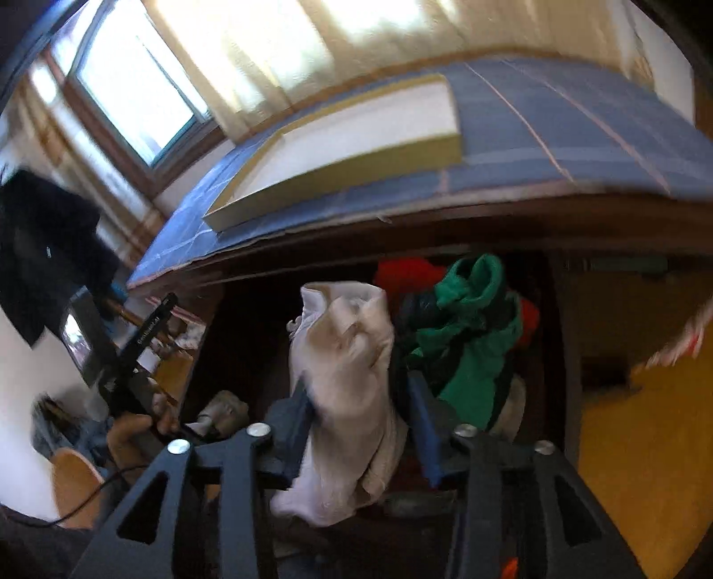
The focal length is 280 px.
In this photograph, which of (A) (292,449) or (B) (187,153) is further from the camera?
(B) (187,153)

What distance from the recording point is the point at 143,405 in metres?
0.205

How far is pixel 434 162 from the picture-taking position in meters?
0.192

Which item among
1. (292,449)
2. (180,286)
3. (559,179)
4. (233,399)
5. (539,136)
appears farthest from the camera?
(180,286)

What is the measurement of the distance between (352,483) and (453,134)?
231 millimetres

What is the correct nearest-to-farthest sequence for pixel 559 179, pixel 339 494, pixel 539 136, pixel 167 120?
pixel 339 494
pixel 559 179
pixel 539 136
pixel 167 120

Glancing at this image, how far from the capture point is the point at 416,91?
1.006 ft

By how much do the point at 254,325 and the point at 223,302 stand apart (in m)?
0.064

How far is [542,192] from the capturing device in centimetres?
13.5

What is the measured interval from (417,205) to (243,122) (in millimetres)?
828

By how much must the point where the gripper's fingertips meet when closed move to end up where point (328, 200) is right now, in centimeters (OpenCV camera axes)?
(-2.8, -12.9, 9.7)

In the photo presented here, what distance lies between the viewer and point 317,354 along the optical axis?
0.111 m

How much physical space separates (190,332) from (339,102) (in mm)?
1276

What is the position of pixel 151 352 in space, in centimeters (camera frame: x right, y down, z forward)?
(-116.8, 25.8, 119.3)

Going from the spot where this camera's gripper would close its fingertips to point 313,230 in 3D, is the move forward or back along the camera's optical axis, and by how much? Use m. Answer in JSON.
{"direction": "forward", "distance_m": 0.090}

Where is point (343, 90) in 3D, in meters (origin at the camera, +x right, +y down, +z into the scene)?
(-0.043, -0.567, 0.552)

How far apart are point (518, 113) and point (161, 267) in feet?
1.719

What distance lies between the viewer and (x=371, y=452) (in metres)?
0.105

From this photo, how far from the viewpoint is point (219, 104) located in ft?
1.948

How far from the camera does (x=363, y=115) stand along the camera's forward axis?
32.4 cm

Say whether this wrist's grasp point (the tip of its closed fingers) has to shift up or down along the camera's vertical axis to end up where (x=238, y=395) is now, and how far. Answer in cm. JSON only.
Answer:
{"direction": "down", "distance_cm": 9.0}

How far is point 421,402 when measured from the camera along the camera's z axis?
90 mm

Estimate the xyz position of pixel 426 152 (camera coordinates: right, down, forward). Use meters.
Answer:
(0.053, -0.122, 0.187)

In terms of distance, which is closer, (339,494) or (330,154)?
(339,494)

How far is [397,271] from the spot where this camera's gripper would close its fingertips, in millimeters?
125

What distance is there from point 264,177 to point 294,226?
0.174 metres

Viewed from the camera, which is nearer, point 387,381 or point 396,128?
point 387,381
